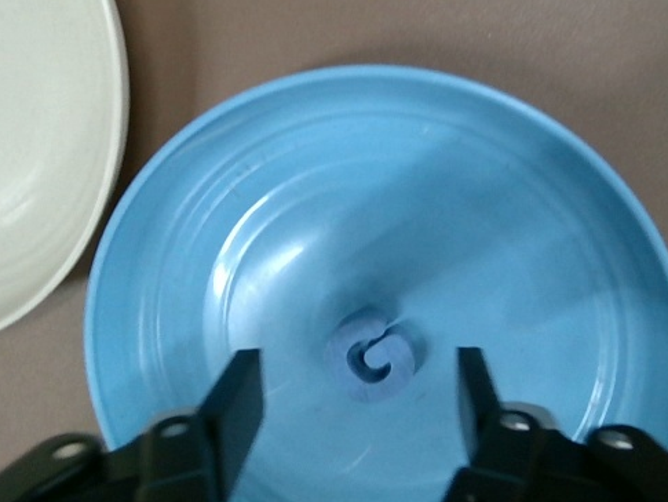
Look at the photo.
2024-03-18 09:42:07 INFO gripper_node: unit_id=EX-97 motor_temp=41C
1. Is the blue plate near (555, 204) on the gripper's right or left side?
right
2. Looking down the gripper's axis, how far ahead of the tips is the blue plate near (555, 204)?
approximately 1.3 cm
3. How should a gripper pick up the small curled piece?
Gently, by its outer sides
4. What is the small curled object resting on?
The small curled object is resting on the blue plate.
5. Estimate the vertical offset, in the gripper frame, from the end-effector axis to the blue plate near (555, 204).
5.0 cm up
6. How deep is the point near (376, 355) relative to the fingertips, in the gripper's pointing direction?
approximately 1.9 cm
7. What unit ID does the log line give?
EX-97
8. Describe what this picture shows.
A black two-fingered gripper is held over a round blue dish with a small curled bluish-purple piece on it, beside part of a cream-coloured dish on a brown surface.
